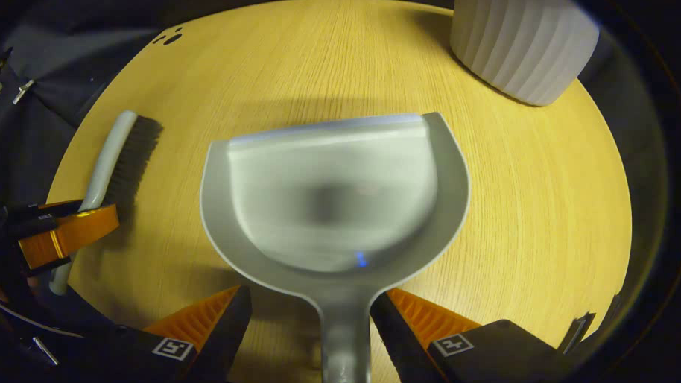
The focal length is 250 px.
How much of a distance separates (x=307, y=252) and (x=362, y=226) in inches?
1.79

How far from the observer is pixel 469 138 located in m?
0.203

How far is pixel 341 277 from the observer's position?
0.152 metres

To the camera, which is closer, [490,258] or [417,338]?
[417,338]

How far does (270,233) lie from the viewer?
6.81 inches

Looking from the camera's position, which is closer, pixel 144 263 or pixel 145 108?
pixel 144 263

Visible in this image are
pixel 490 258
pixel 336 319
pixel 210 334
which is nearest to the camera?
pixel 210 334

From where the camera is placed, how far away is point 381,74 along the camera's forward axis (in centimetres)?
24.4

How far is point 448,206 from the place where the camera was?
159mm

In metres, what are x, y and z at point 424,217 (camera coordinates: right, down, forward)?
(0.064, 0.022, 0.172)

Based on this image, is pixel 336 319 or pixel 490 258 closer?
pixel 336 319

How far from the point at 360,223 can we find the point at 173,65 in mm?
445

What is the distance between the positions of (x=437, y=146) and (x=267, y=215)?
14.8 centimetres

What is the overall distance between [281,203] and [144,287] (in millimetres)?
177

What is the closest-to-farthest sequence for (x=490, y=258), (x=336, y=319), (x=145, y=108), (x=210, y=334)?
(x=210, y=334), (x=336, y=319), (x=490, y=258), (x=145, y=108)

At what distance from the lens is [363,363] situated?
0.324 feet

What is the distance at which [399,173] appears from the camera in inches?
7.13

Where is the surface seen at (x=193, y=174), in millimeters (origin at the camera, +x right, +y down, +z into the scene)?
(-146, -19, 205)

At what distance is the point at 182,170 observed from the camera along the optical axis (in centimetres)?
20.7

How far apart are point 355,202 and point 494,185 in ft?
0.423

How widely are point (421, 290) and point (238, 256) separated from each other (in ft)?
0.435

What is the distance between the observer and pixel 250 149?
7.17 inches

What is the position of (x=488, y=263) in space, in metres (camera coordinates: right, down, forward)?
(0.121, 0.064, 0.157)
